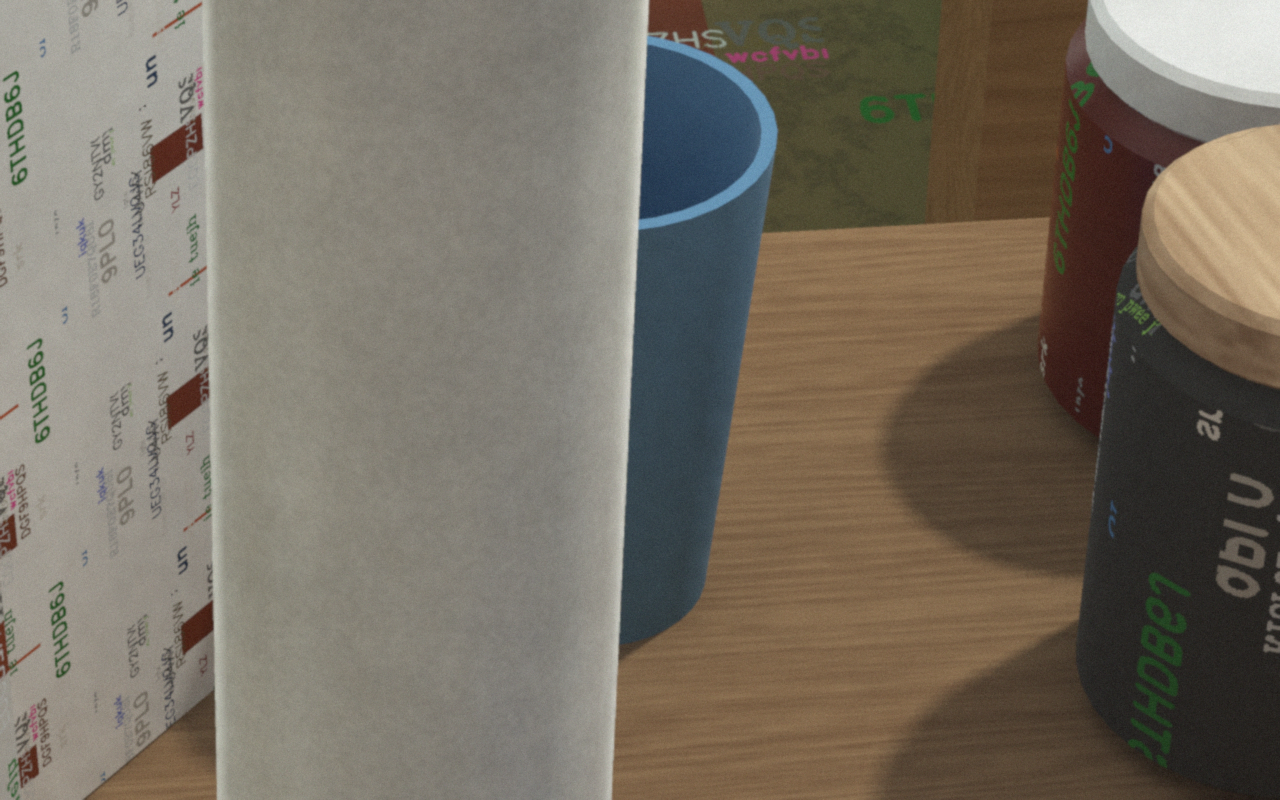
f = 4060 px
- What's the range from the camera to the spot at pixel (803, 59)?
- The depth is 2162 mm.
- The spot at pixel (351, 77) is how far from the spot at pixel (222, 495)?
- It's about 56 mm.
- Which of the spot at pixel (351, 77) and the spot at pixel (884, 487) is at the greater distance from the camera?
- I'd go with the spot at pixel (884, 487).
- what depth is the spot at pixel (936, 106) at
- Somewhere near 1876 mm.
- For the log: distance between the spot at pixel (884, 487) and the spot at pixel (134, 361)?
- Around 190 mm, point to point.
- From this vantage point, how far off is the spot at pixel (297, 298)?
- Depth: 374 mm.
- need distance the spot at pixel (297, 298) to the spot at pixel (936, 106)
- roughly 1517 mm
